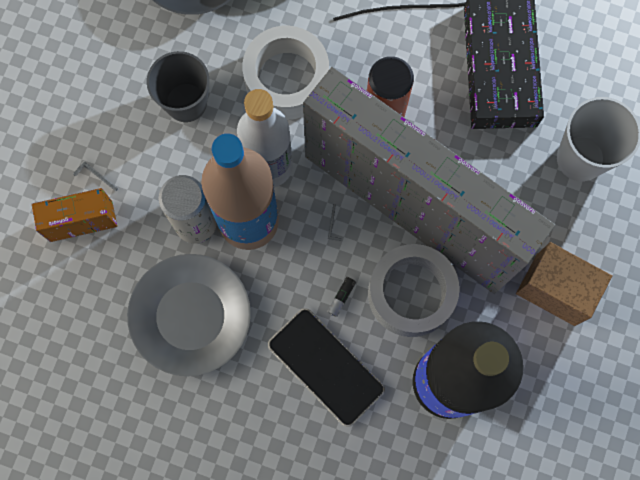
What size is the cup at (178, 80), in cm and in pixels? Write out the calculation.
Physical size ~ 8.2 cm
Opposite edges: (157, 59), (205, 107)
Size in pixels = sqrt((205 - 157)**2 + (107 - 59)**2) = 68 px
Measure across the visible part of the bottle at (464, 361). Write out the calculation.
Physical size ~ 8.5 cm
Opposite edges: (455, 327), (478, 412)
Size in pixels = sqrt((478 - 455)**2 + (412 - 327)**2) = 88 px
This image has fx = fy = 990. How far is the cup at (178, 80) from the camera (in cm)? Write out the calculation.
Distance = focal length * physical size / size in pixels = 990 * 8.2 / 68 = 119.4 cm
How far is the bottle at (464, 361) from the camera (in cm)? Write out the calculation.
Distance = focal length * physical size / size in pixels = 990 * 8.5 / 88 = 95.6 cm
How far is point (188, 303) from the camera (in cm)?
121.7
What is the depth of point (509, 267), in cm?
108.2
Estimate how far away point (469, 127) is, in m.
1.27
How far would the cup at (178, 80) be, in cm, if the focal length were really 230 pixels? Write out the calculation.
Distance = focal length * physical size / size in pixels = 230 * 8.2 / 68 = 27.7 cm
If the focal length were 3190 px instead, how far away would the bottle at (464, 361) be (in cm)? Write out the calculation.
Distance = focal length * physical size / size in pixels = 3190 * 8.5 / 88 = 308.1 cm
